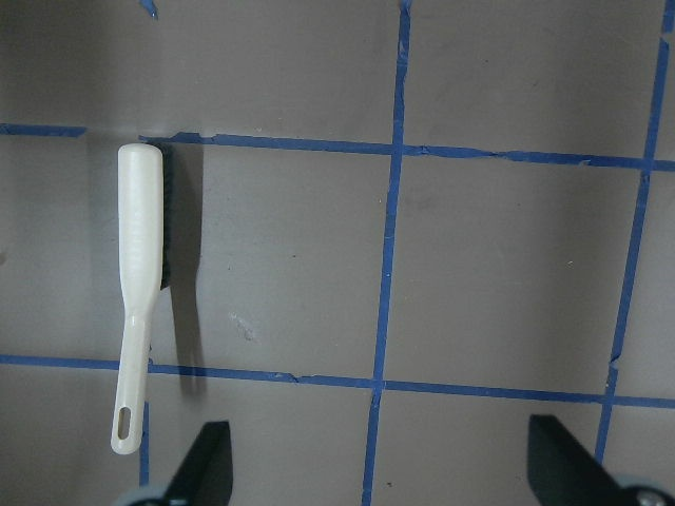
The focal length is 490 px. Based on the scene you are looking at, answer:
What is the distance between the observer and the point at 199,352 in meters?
0.512

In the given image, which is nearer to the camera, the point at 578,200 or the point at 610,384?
the point at 578,200

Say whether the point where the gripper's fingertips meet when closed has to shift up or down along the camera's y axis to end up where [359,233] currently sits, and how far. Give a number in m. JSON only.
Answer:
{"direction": "up", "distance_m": 0.077}

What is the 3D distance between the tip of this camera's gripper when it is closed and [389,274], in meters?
0.335

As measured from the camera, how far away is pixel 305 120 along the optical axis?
1.536 feet

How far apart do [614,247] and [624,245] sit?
0.40 inches

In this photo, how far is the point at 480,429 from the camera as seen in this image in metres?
0.515

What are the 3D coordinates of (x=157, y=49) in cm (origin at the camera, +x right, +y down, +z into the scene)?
(-17.1, -19.2, 46.1)

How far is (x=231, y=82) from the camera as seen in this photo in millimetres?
464

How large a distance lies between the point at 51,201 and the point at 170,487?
465 millimetres

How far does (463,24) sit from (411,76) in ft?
0.212

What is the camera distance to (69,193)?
0.488 meters

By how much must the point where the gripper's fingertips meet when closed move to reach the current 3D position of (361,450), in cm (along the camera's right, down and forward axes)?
(1.1, 15.4, 36.4)

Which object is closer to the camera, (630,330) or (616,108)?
(616,108)

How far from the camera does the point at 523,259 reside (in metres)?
0.483

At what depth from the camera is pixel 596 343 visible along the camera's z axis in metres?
0.495

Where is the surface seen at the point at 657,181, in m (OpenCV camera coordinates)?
(0.303, -0.068, 0.466)

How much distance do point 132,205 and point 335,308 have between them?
21.5 centimetres

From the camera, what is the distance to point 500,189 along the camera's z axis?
0.473 metres

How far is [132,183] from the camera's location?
431mm

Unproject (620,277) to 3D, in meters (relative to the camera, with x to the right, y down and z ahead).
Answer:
(0.277, 0.024, 0.483)

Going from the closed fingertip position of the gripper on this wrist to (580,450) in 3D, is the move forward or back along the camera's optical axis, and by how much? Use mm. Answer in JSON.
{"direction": "back", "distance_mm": 38}

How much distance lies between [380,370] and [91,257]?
0.317m

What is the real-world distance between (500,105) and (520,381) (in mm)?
276

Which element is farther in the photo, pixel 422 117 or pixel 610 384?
pixel 610 384
